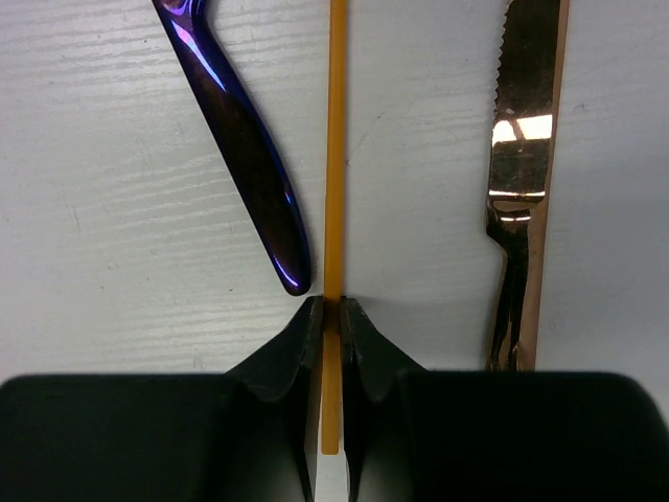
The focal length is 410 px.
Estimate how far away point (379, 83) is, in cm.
13.0
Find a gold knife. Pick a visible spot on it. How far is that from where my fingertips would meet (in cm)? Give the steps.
Where the fingertips would meet: at (331, 307), depth: about 14.9 cm
Gold knife: at (535, 26), depth: about 12.1 cm
Ahead = object depth - fingertip depth = 12.1 - 14.9 = -2.8 cm
Right of the fingertips: about 6.1 cm
Down from the fingertips: about -8.7 cm
Distance = sqrt(ahead^2 + right^2 + down^2) = sqrt((-2.8)^2 + 6.1^2 + (-8.7)^2) = 11.0 cm
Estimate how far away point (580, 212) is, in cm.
13.4
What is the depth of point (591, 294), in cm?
14.1
